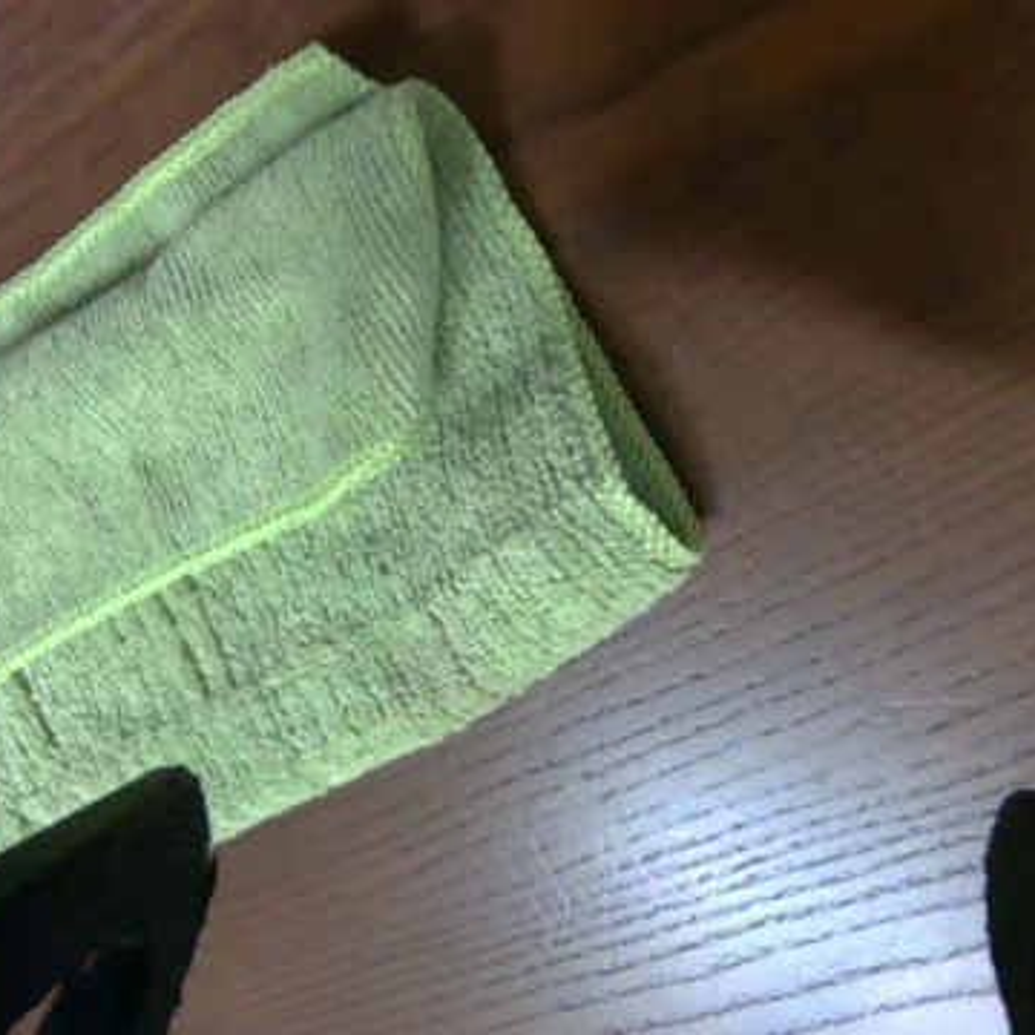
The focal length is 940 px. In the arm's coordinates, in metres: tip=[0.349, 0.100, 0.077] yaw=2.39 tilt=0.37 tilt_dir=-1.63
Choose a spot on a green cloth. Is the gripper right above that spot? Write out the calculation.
Green cloth: at (242, 504)
Going straight down, the gripper lands at: (707, 630)
Gap right in the picture ≈ -0.091 m
Gap up in the picture ≈ 0.022 m
Picture right, in the arm's axes = (cos(yaw), sin(yaw)) = (cos(2.39), sin(2.39)) = (-0.731, 0.683)
Picture up, in the arm's axes = (-sin(yaw), cos(yaw)) = (-0.683, -0.731)
Move = gap right × picture right + gap up × picture up = -0.091 × (-0.731, 0.683) + 0.022 × (-0.683, -0.731) = (0.051, -0.078) m
Goal = tip + move = (0.349, 0.100) + (0.051, -0.078) = (0.400, 0.022) m
Distance to move = √(0.051² + (-0.078)²) = 0.093 m
Lined up (within 0.02 m)? 0.093 ≥ 0.02, so no
